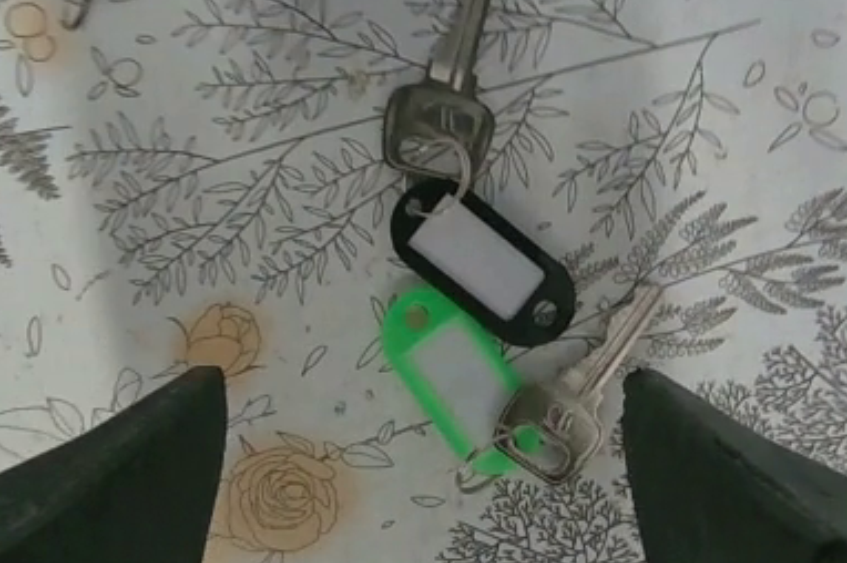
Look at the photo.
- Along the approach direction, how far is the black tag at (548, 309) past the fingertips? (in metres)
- 0.043 metres from the fingertips.
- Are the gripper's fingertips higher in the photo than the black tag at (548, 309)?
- Nope.
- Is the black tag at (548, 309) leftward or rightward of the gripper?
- Right!
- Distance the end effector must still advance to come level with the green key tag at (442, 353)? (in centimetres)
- Looks like 3.4 centimetres.
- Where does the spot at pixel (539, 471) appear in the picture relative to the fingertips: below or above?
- In the picture, the spot at pixel (539, 471) is below the fingertips.
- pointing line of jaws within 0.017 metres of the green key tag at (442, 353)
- nope
